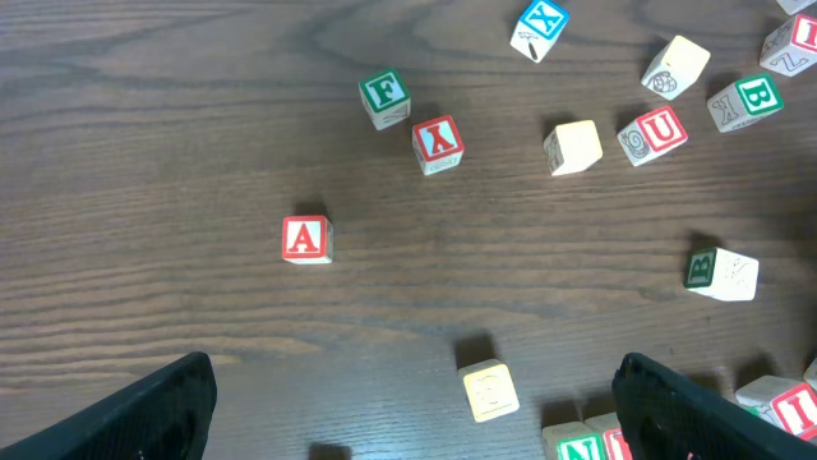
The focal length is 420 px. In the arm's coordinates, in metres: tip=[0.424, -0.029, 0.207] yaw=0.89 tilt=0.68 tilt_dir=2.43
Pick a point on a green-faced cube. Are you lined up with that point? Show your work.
Green-faced cube: at (384, 91)
Spot straight below the gripper: (400, 341)
Error right in the image ≈ -0.016 m
Error up in the image ≈ 0.180 m
Image right, in the arm's axes = (cos(yaw), sin(yaw)) = (cos(0.89), sin(0.89)) = (0.629, 0.777)
Image up, in the arm's axes = (-sin(yaw), cos(yaw)) = (-0.777, 0.629)
Move = error right × image right + error up × image up = -0.016 × (0.629, 0.777) + 0.180 × (-0.777, 0.629) = (-0.150, 0.101) m
Target = tip + move = (0.424, -0.029) + (-0.150, 0.101) = (0.274, 0.072) m
Length of the move = √((-0.150)² + 0.101²) = 0.181 m
Lined up (within 0.02 m)? 0.181 ≥ 0.02, so no
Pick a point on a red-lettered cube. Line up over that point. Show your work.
Red-lettered cube: at (308, 244)
Spot straight below the gripper: (400, 341)
Error right in the image ≈ -0.065 m
Error up in the image ≈ 0.064 m
Image right, in the arm's axes = (cos(yaw), sin(yaw)) = (cos(0.89), sin(0.89)) = (0.629, 0.777)
Image up, in the arm's axes = (-sin(yaw), cos(yaw)) = (-0.777, 0.629)
Move = error right × image right + error up × image up = -0.065 × (0.629, 0.777) + 0.064 × (-0.777, 0.629) = (-0.091, -0.010) m
Target = tip + move = (0.424, -0.029) + (-0.091, -0.010) = (0.333, -0.039) m
Length of the move = √((-0.091)² + (-0.010)²) = 0.092 m
Lined up already (within 0.02 m)? 0.092 ≥ 0.02, so no
